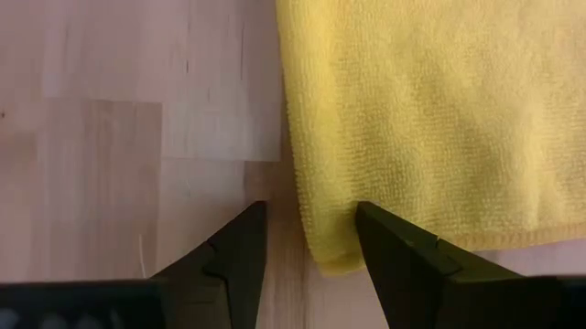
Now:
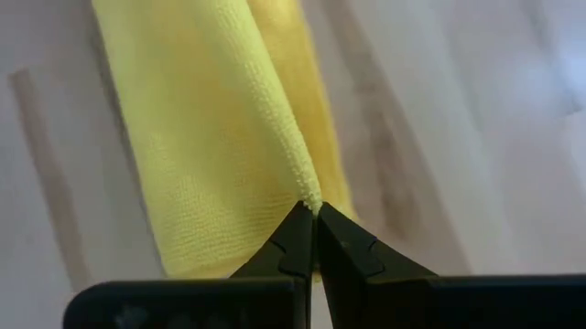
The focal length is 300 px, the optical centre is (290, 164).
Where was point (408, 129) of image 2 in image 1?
out of view
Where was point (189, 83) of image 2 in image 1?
out of view
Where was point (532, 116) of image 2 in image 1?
out of view
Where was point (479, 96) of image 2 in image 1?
out of view
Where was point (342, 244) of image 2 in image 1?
on the gripper
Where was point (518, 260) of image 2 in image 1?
out of view
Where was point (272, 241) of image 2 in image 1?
on the gripper
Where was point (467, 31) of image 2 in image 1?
out of view
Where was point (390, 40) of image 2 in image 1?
out of view
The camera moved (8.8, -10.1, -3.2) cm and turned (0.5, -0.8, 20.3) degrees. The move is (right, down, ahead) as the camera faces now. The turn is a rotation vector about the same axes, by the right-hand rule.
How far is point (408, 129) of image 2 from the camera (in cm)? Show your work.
Same point in image 1: out of view, so can't triangulate
Estimated depth ≈ 15.4 cm
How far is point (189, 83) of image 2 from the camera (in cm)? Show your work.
Same point in image 1: out of view, so can't triangulate
Estimated depth ≈ 13.9 cm
